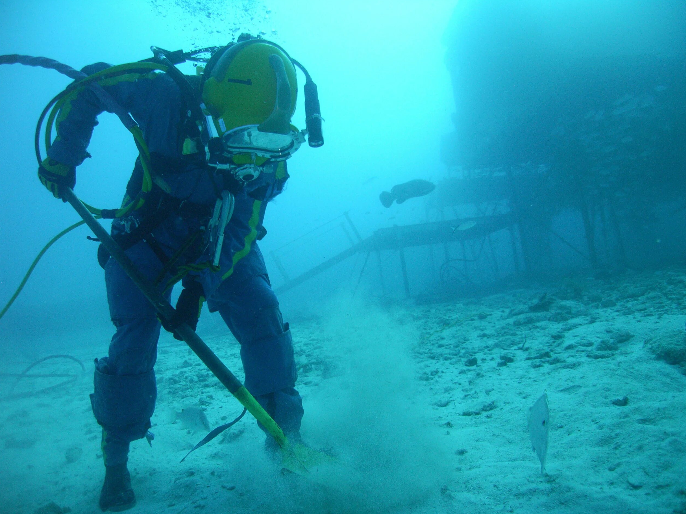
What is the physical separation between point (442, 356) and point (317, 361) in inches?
63.2

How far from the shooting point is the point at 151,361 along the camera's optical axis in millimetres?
1804

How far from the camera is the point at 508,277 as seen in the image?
1469 centimetres

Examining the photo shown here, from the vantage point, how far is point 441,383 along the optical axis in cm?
278

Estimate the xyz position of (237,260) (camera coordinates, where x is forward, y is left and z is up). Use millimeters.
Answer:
(1893, 609, -22)

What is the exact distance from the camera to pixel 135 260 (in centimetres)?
178

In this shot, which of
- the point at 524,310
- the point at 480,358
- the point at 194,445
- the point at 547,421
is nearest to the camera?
the point at 547,421

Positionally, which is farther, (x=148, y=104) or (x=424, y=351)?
(x=424, y=351)

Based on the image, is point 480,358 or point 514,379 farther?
point 480,358

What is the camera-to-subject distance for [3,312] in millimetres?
1931

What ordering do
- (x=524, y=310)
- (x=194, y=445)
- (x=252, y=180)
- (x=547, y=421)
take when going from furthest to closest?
(x=524, y=310) → (x=194, y=445) → (x=252, y=180) → (x=547, y=421)

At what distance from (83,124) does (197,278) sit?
109 centimetres

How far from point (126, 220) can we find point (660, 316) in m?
4.62

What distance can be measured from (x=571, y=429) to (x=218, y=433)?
1.68 meters

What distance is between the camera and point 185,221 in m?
1.88

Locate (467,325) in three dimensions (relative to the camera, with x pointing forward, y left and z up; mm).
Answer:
(5012, -1920, -1063)

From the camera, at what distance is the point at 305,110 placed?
6.44ft

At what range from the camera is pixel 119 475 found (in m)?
1.65

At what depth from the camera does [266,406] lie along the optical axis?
1.80 m

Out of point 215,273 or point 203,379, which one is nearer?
point 215,273

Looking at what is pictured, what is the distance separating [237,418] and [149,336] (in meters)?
0.67

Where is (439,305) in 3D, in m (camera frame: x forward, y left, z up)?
(8.85, -2.62, -1.31)

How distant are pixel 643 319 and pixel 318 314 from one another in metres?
9.20
